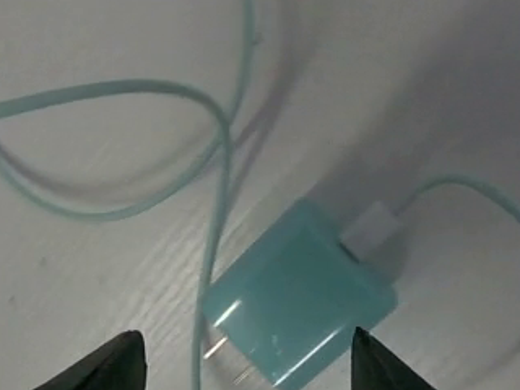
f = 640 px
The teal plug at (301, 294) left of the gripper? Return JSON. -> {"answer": false}
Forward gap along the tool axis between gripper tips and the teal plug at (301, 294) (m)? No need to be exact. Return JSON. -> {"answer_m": 0.03}
